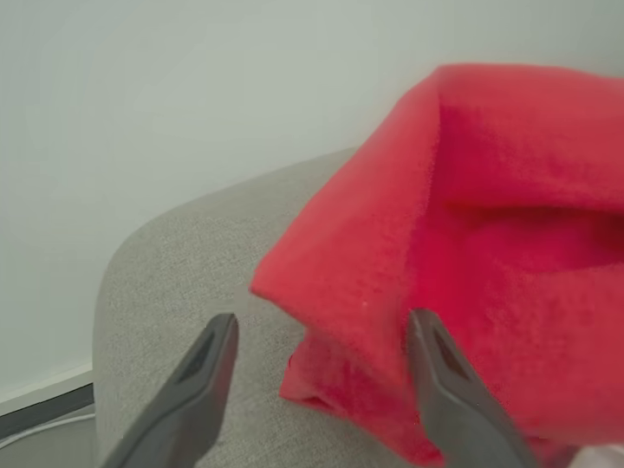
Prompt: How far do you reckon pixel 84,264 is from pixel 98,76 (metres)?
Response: 0.224 meters

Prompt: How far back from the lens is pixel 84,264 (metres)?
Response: 0.520 meters

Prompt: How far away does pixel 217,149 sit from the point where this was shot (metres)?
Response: 0.505 meters

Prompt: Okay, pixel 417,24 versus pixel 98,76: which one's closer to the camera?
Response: pixel 98,76

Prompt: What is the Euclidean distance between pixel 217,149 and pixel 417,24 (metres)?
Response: 0.268 meters

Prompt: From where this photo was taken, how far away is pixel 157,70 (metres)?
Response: 0.438 meters

